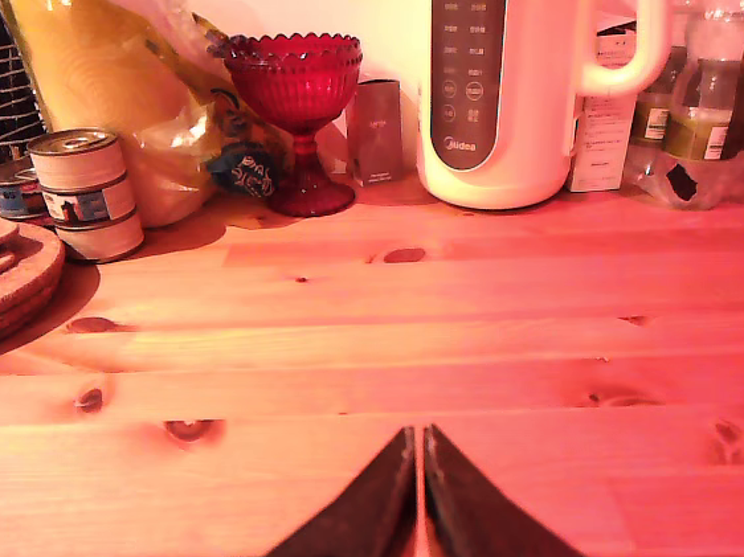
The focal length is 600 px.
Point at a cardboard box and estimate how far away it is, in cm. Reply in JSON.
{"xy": [373, 115], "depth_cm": 64.5}
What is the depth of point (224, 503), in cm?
29.4
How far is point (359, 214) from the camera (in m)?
0.605
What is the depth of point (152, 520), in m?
0.287
